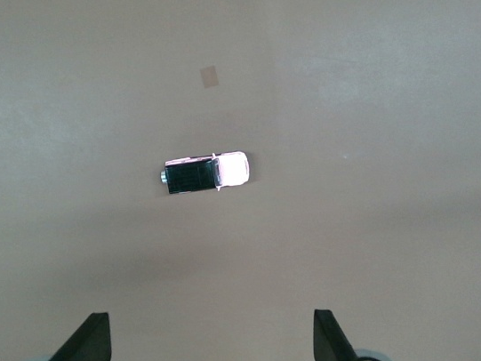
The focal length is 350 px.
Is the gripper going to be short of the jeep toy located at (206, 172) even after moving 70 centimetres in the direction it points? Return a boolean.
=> false
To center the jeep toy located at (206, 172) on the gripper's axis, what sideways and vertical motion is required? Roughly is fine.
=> Move 3 centimetres to the left and 5 centimetres up.
